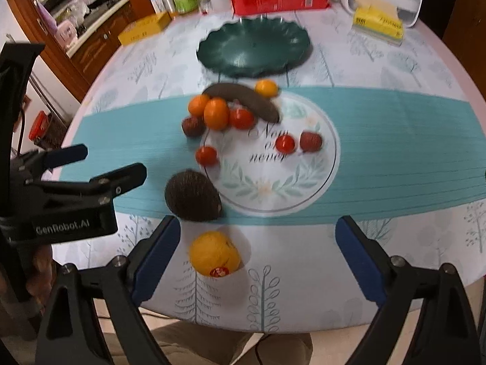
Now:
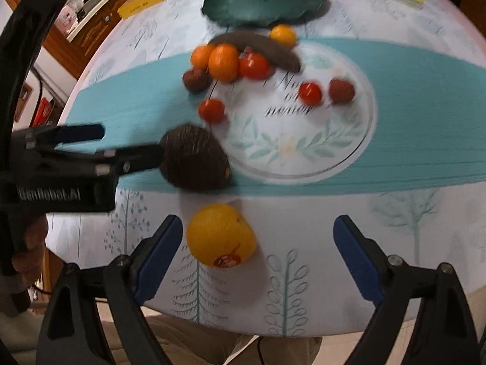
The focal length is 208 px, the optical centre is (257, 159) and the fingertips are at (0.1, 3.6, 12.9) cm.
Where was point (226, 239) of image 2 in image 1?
[219, 256]
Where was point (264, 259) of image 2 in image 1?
[246, 272]
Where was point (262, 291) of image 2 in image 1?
[244, 296]
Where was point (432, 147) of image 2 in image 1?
[389, 184]
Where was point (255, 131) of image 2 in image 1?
[240, 175]
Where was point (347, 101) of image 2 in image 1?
[315, 149]
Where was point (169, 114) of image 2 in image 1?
[170, 154]
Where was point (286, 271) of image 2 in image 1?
[263, 281]
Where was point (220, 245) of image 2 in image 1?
[214, 260]
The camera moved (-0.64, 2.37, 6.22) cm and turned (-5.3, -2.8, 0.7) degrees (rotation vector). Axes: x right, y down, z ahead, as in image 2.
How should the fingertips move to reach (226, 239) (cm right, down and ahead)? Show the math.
Same point in image 1: (219, 256)
Lens distortion: small
Without the rotation = (219, 256) rotated by (5.3, 2.8, -0.7) degrees = (232, 233)
Disparity in x = 232 - 226 = 6 px, too small to triangulate
Depth by eye ≈ 13.7 cm
Right of the camera ≈ -2.2 cm
Down from the camera ≈ 5.6 cm
From the fingertips = (right, down, depth) - fingertips = (-2.2, 5.6, 13.7) - (0.1, 3.6, 12.9) = (-2.3, 2.0, 0.8) cm
Between the fingers? no
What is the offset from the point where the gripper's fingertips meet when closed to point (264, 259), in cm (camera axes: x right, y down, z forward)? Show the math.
Same point in image 1: (246, 272)
Lens distortion: too large to triangulate
Depth by eye ≈ 16.9 cm
Right of the camera ≈ 0.6 cm
Down from the camera ≈ 8.9 cm
From the fingertips = (right, down, depth) - fingertips = (0.6, 8.9, 16.9) - (0.1, 3.6, 12.9) = (0.5, 5.3, 4.0) cm
Between the fingers? no
